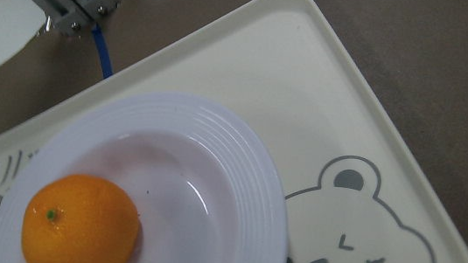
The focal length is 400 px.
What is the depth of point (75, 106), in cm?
35.6
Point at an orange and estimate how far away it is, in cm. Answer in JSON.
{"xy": [81, 218], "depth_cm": 22.0}
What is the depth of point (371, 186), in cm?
23.8
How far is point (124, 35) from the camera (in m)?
0.385
